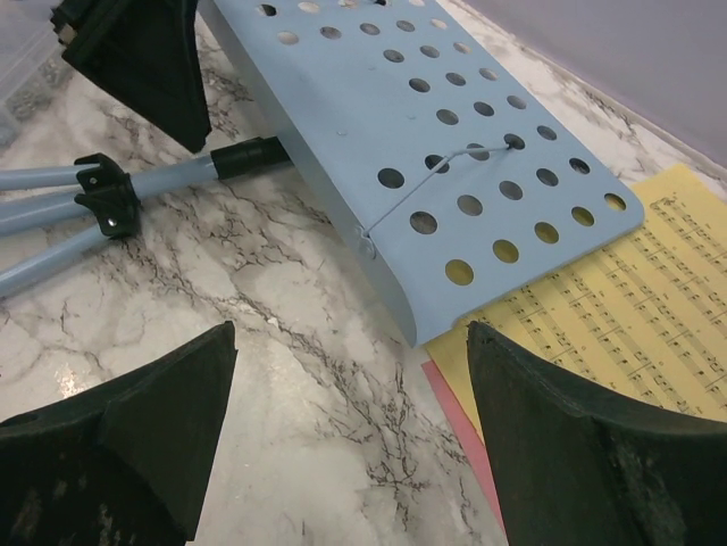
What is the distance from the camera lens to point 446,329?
273 millimetres

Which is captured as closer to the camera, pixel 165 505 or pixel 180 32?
pixel 165 505

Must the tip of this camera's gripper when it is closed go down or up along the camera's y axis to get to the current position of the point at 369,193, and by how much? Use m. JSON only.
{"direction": "up", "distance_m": 0.076}

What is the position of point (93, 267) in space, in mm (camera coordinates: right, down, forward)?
(-209, -6, 337)

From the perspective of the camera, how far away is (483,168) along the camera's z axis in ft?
1.14

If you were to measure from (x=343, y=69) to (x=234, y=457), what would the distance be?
30.6 cm

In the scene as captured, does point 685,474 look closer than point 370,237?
Yes

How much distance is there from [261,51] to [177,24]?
110 millimetres

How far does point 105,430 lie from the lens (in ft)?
0.25

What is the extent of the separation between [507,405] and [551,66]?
479 millimetres

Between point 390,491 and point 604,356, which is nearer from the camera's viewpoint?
point 390,491

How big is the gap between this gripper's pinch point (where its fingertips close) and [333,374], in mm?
157

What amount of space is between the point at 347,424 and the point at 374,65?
295 millimetres

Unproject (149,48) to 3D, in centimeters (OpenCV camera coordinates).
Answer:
(-12.7, -13.3, 25.8)

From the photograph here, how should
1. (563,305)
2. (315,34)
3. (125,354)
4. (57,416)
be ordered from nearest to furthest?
(57,416) < (125,354) < (563,305) < (315,34)

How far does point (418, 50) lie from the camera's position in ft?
1.34

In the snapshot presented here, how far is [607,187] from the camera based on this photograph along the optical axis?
0.37 metres

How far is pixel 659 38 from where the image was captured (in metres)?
0.40

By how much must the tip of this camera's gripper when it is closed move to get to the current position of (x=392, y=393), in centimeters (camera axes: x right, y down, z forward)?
(2.3, 5.7, 14.3)

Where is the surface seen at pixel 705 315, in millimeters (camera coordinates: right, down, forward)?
(249, 29, 323)

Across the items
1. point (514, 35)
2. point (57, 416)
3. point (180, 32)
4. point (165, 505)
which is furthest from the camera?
point (514, 35)

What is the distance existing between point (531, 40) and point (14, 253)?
1.784 ft

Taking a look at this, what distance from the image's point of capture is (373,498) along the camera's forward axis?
10.23 inches

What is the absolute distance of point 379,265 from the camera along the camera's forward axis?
286 mm

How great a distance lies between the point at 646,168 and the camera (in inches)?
15.72

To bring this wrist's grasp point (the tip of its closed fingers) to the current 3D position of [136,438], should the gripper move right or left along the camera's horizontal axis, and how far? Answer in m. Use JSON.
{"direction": "left", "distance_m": 0.039}

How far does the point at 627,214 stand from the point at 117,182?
39.2 centimetres
